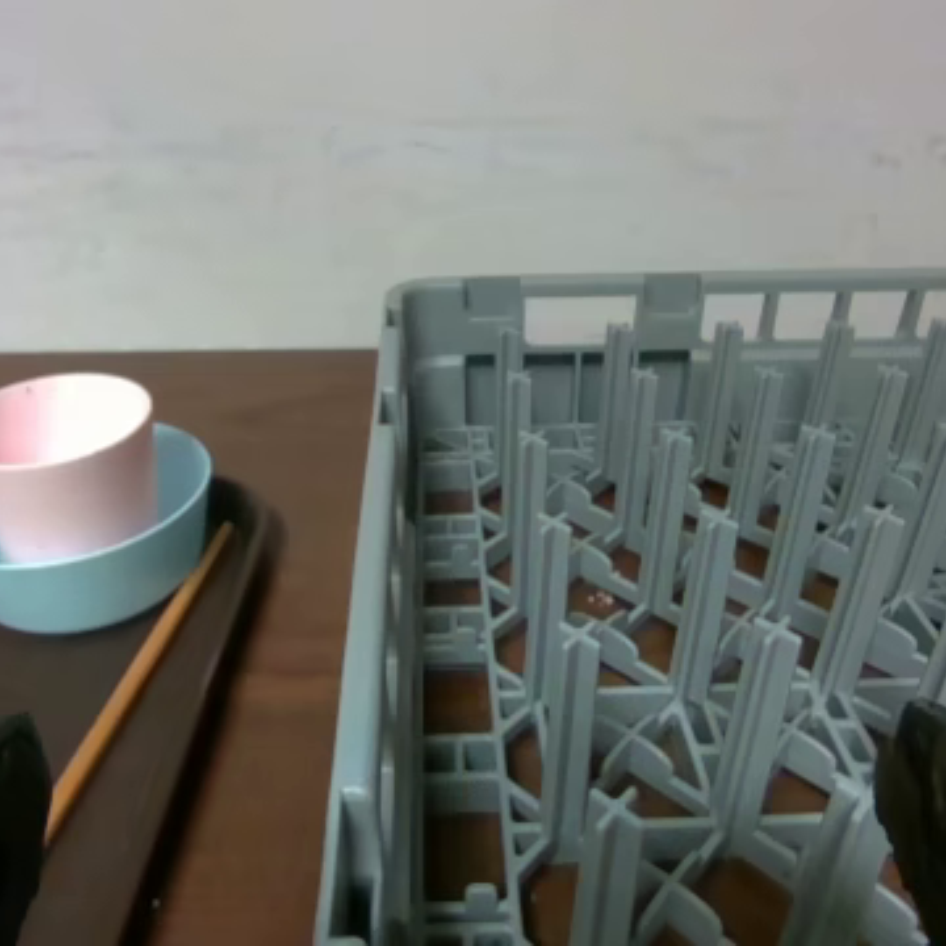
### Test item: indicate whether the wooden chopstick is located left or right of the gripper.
Left

